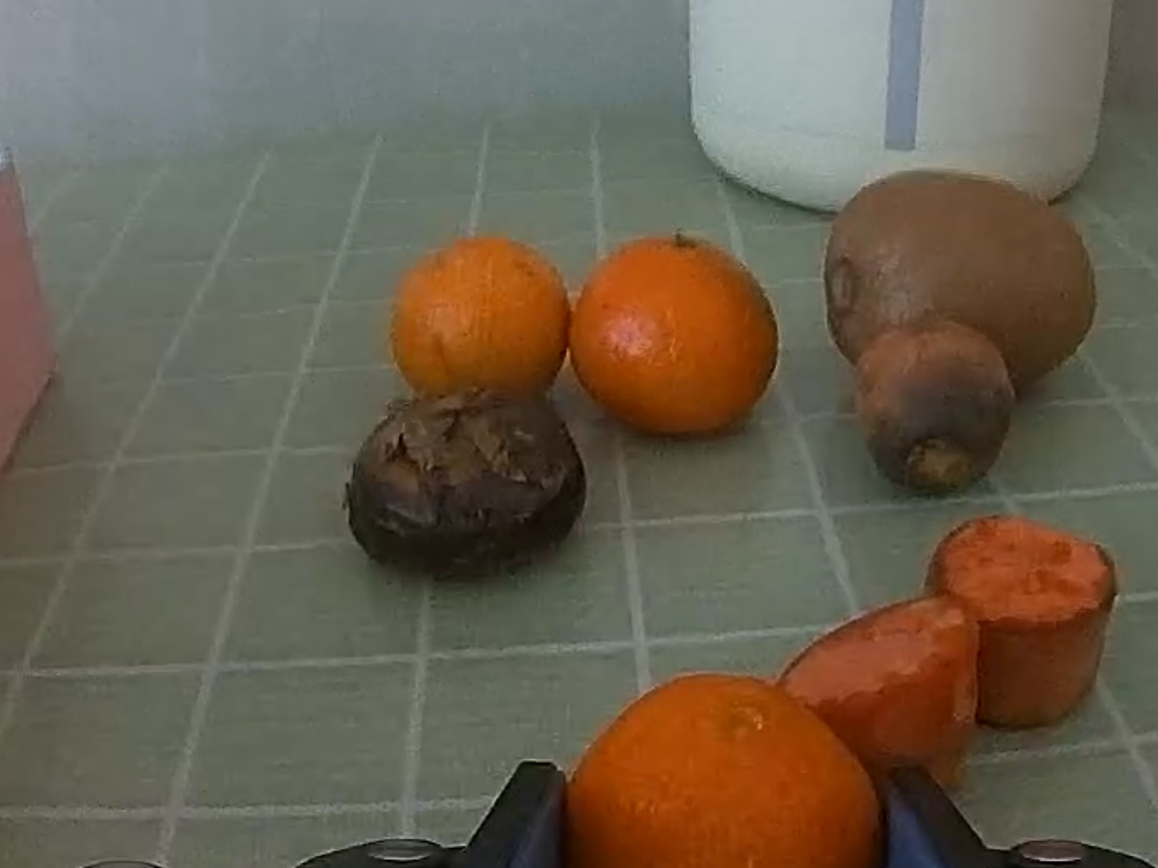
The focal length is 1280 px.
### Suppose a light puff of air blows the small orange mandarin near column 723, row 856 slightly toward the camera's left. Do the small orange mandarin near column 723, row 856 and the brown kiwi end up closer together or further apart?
further apart

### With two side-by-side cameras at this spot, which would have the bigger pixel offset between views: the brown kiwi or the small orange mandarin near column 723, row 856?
the small orange mandarin

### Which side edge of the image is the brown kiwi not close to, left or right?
left

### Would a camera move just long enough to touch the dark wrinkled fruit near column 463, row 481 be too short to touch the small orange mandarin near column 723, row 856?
no

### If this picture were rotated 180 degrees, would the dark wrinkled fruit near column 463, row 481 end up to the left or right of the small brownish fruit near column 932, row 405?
right

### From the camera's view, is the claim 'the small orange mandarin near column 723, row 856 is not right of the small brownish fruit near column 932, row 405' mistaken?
no

